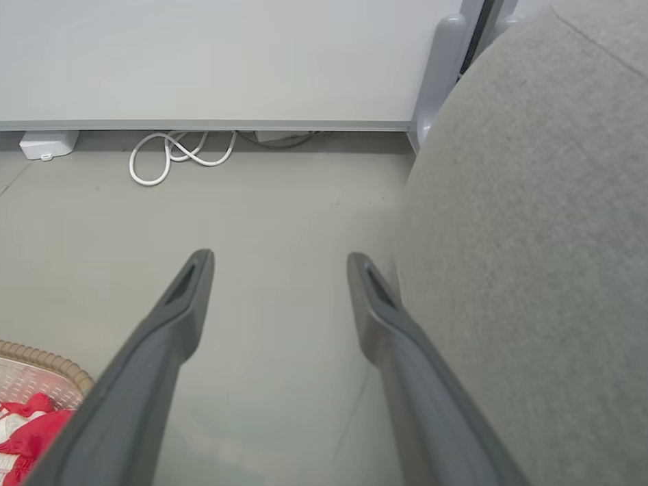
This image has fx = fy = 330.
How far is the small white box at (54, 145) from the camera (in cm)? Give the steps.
Real size ≈ 10.0 cm
Edges: (20, 146), (74, 145)
Apparent size = √((74 − 20)² + (146 − 145)²) = 54 px
Distance = focal length × real size / apparent size = 330 × 10.0 / 54 = 61.1 cm
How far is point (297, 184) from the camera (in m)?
0.59
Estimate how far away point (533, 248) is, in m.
0.14
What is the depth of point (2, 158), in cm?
66.7
